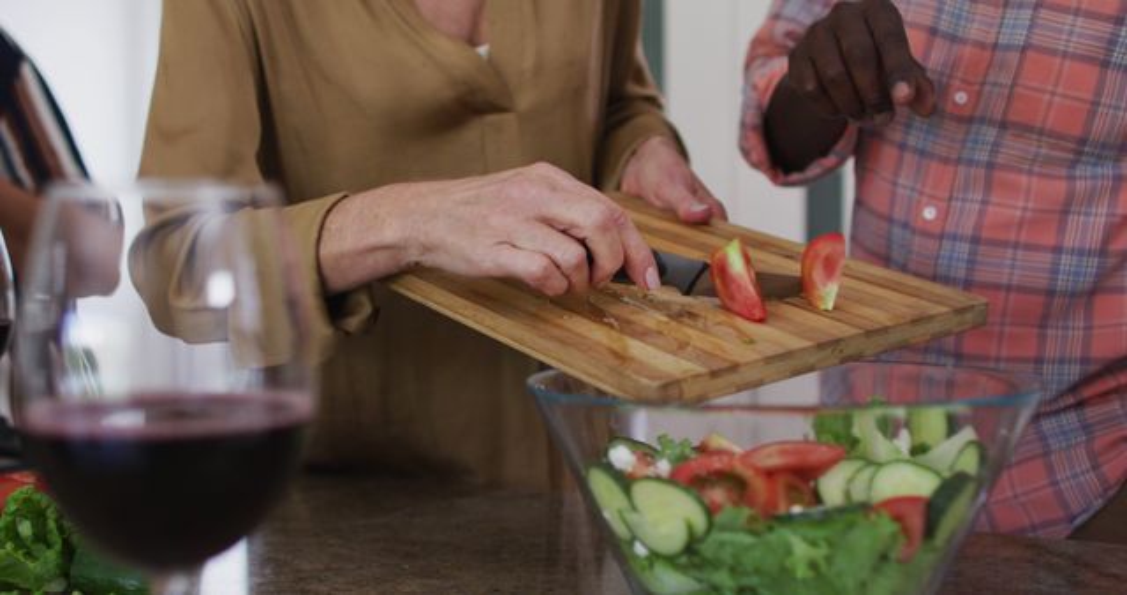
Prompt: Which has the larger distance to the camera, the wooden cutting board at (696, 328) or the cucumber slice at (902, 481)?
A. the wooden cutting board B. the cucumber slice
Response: A

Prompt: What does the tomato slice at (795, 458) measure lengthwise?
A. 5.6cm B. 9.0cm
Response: A

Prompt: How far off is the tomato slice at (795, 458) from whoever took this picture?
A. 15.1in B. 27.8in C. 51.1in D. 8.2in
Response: C

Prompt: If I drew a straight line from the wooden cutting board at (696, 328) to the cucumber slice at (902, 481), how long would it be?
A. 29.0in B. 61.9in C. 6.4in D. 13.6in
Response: D

